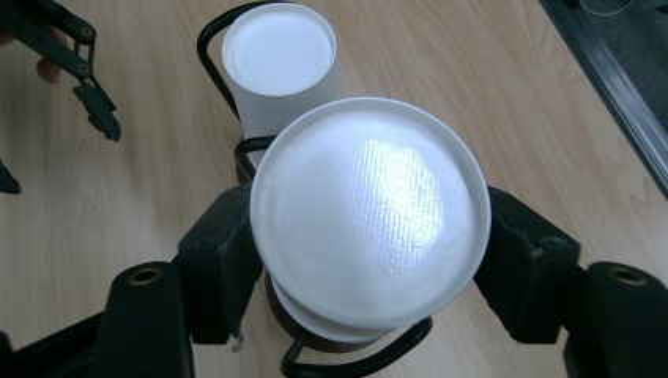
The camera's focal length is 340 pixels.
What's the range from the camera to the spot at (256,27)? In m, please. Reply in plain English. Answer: The spot at (256,27) is at a depth of 0.167m.
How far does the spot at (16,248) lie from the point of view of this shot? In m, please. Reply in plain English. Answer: The spot at (16,248) appears at a camera distance of 0.280m.
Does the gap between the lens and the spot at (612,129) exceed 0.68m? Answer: Nope
